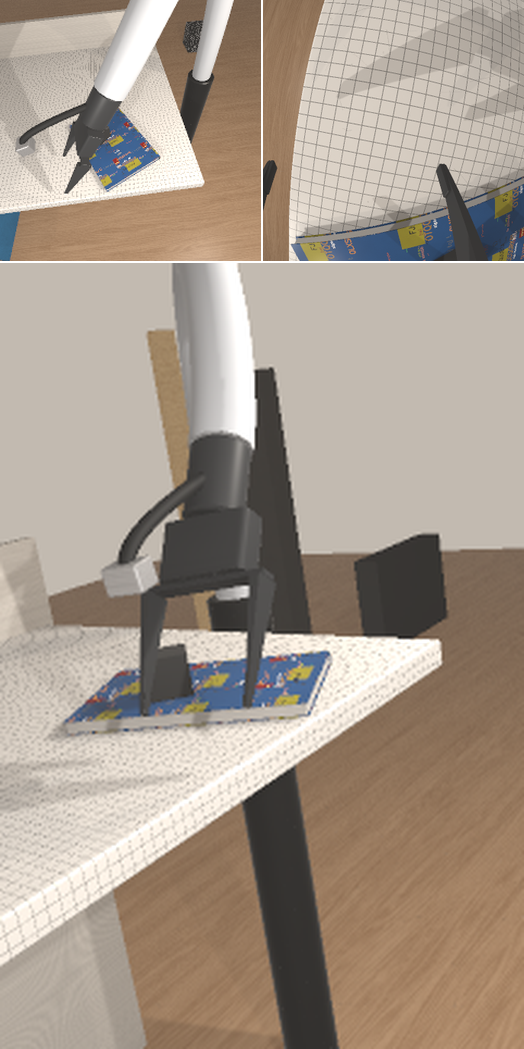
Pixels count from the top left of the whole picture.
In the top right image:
In this picture, how far from the camera is the spot at pixel column 377, row 111? Round it.
15 cm
Please give distance of the book at column 406, row 253 from the spot at pixel column 389, row 0. Round it.
22 cm
What is the distance between the camera and the book at column 406, row 253? Round it.
15 cm
Depth to the spot at pixel column 349, row 34, please. Round it.
14 cm
What's the straight distance from the spot at pixel column 377, row 111 over to the spot at pixel column 510, row 71? Round it.
13 cm
